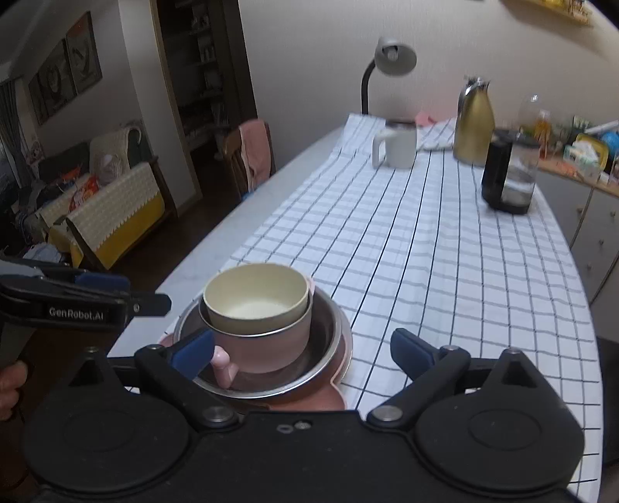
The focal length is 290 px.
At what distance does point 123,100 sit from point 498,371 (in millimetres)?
2452

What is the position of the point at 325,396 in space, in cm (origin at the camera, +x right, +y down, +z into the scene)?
(2.1, 13.2, 26.6)

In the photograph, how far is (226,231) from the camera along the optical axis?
1.986 feet

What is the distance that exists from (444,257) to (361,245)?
15.2 cm

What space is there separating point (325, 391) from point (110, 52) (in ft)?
8.179

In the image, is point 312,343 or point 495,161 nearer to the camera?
point 312,343

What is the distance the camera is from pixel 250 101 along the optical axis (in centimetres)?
245.1

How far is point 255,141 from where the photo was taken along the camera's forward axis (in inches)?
50.77

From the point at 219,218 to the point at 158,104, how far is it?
1053mm

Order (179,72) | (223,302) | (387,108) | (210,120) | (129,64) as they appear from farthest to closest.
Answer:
(210,120), (179,72), (129,64), (387,108), (223,302)

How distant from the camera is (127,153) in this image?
1660mm

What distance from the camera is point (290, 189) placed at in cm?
71.8

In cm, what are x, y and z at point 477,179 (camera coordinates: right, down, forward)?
(48.3, -23.6, 67.9)

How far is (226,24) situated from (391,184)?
8.642 ft

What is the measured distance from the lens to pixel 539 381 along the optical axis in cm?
5.9

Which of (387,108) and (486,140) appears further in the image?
(387,108)

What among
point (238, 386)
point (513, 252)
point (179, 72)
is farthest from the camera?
point (179, 72)

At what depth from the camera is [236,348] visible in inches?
10.02

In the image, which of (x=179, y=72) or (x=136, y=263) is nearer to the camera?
(x=136, y=263)

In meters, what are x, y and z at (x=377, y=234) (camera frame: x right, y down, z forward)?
(0.139, -0.056, 0.537)

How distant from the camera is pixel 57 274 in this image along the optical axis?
0.537 feet

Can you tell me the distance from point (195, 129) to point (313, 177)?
3222 mm

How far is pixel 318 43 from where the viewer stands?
39.73 inches
